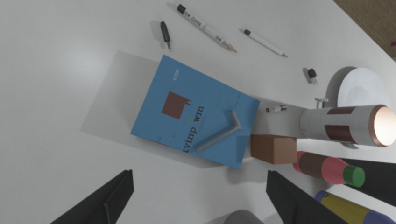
Give me the depth of the book near (195, 113). Use a full sentence. The book near (195, 113) has a depth from the camera of 0.249 m.
Give me the depth of the bottle near (328, 169). Use a full sentence. The bottle near (328, 169) has a depth from the camera of 0.276 m.
Give me the depth of the battery near (276, 108). Use a full sentence. The battery near (276, 108) has a depth from the camera of 0.323 m.
Give me the depth of the block near (274, 148). Use a full sentence. The block near (274, 148) has a depth from the camera of 0.256 m.
Give me the depth of the plug near (165, 33). Use a full sentence. The plug near (165, 33) has a depth from the camera of 0.263 m.
Give me the depth of the surface at (187, 171). Use a full sentence. The surface at (187, 171) has a depth from the camera of 0.274 m.
